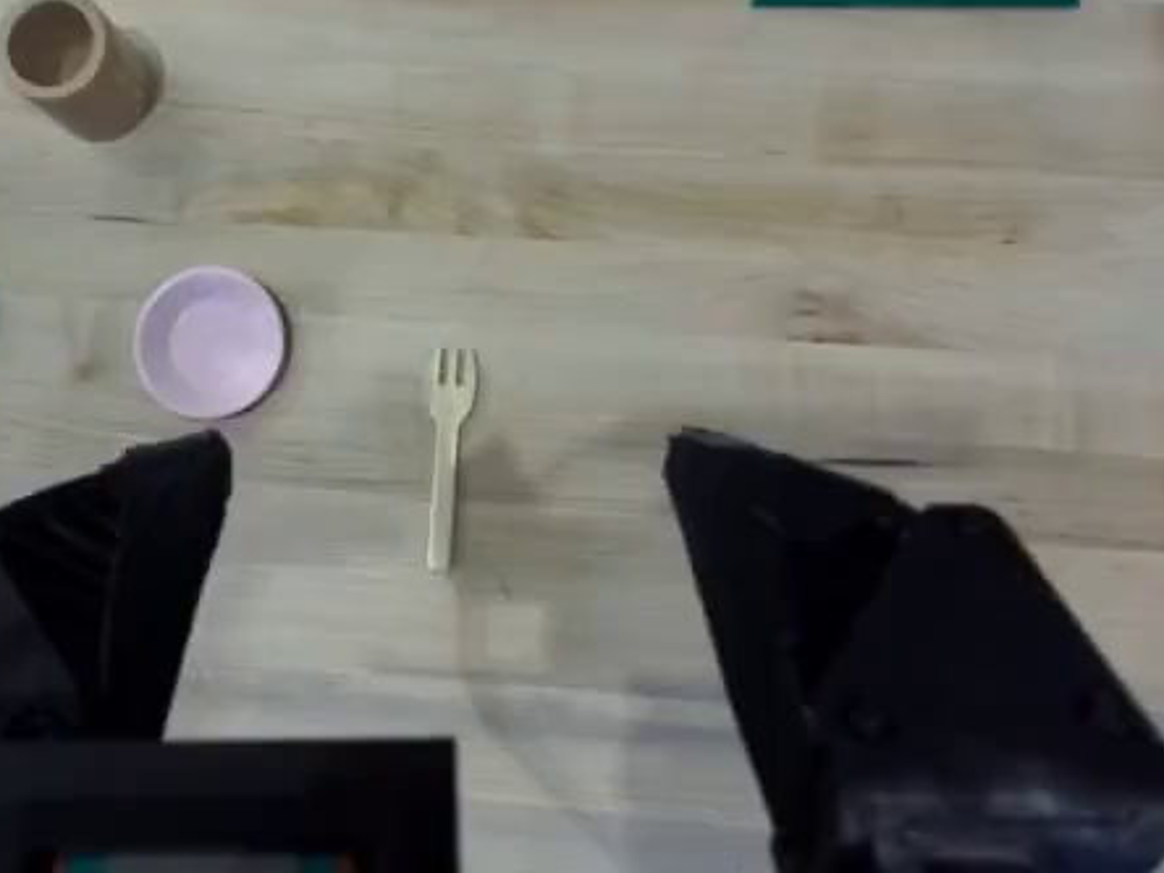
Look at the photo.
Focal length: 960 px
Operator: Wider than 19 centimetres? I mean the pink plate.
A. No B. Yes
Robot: A.
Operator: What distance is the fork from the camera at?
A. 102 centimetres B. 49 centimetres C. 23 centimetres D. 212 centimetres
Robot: B.
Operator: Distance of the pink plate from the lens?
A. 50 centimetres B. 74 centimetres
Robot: A.
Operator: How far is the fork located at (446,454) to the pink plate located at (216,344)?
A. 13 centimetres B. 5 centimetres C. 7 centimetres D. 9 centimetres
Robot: A.
